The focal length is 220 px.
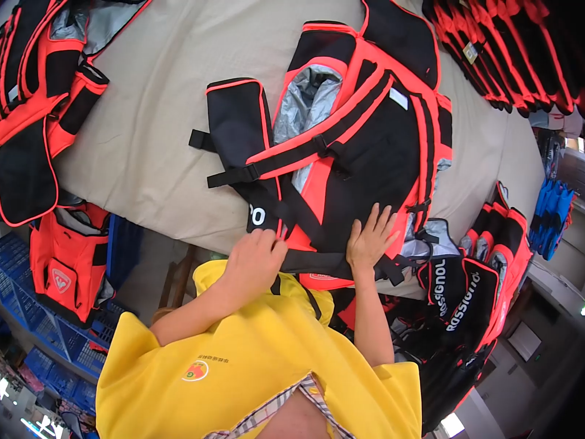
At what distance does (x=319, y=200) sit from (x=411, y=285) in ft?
1.889

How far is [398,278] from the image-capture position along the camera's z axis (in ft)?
1.830

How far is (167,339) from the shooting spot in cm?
29.0

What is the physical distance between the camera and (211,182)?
1.432ft

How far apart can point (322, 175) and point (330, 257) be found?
8.01 inches

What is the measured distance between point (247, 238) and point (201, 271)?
219mm

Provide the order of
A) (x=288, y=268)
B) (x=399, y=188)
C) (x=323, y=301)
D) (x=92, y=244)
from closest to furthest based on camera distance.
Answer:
(x=288, y=268)
(x=399, y=188)
(x=323, y=301)
(x=92, y=244)

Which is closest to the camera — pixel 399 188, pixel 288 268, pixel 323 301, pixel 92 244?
pixel 288 268

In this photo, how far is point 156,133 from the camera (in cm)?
41.3

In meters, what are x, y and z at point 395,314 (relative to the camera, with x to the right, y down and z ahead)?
(0.621, 0.559, 1.145)

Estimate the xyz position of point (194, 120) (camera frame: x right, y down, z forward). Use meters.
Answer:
(-0.217, -0.224, 0.433)

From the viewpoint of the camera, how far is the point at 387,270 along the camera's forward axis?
56.2 cm

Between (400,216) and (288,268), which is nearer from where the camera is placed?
(288,268)

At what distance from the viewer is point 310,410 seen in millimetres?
182

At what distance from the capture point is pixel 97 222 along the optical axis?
0.731 meters

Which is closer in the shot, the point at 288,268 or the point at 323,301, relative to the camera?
the point at 288,268

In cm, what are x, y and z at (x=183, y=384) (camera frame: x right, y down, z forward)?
(-11.8, 18.8, 18.0)

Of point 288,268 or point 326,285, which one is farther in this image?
point 326,285

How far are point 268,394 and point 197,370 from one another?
0.088m

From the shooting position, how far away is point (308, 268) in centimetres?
49.4

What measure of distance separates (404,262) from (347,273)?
0.168 m

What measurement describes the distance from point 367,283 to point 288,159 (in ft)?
1.109

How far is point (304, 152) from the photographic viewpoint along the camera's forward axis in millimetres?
386
